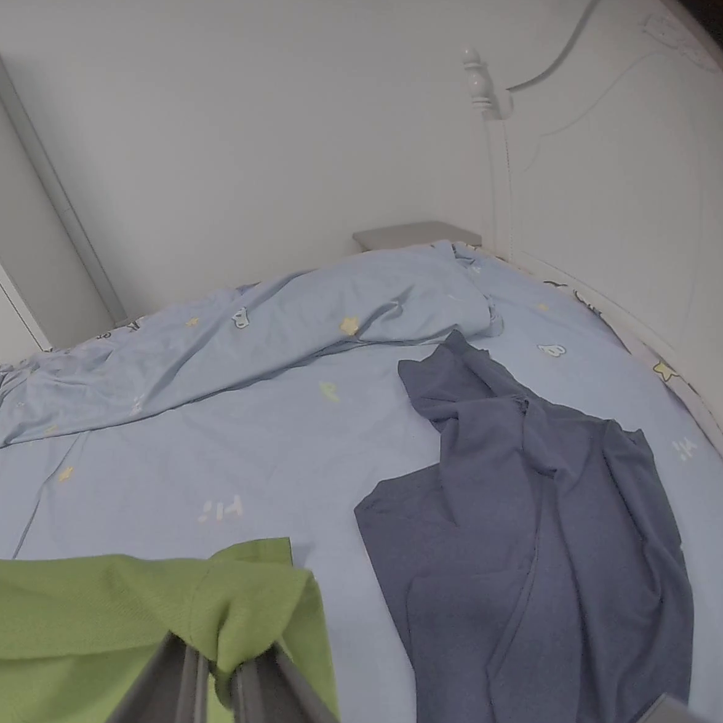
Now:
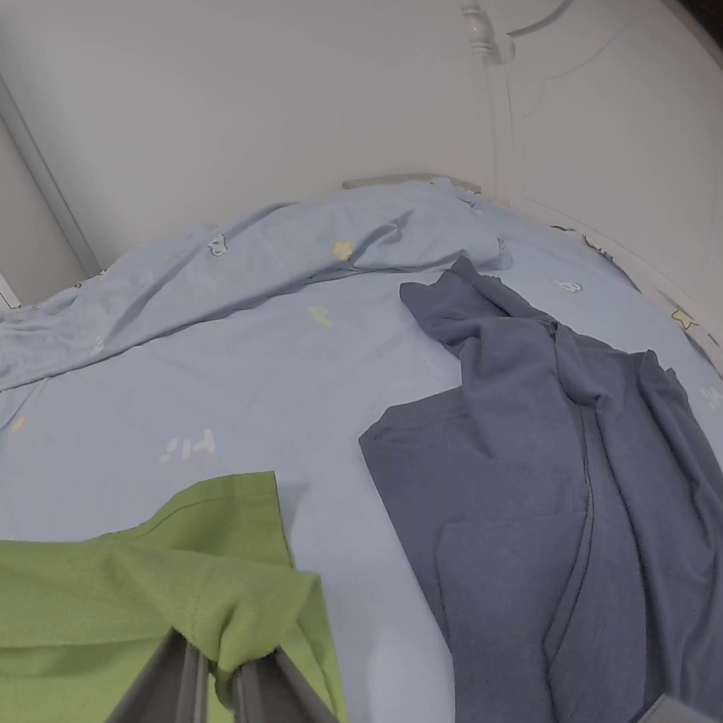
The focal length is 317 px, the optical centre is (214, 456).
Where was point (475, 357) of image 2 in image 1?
[453, 437]
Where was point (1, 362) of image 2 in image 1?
[42, 410]
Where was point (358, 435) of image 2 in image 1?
[354, 505]
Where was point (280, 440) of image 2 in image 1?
[293, 508]
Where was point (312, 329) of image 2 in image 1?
[322, 405]
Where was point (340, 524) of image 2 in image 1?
[337, 576]
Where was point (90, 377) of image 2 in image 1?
[130, 436]
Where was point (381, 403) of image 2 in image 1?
[374, 477]
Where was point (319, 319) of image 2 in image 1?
[328, 394]
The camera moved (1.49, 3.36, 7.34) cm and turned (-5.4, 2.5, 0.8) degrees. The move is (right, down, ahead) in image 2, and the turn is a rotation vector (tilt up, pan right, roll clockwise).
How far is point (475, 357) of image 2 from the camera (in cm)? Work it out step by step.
In image 1: (453, 437)
Lens distortion: too large to triangulate
Depth ≈ 20.8 cm
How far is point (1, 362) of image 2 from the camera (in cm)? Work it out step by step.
In image 1: (42, 410)
Lens distortion: too large to triangulate
Depth ≈ 56.2 cm
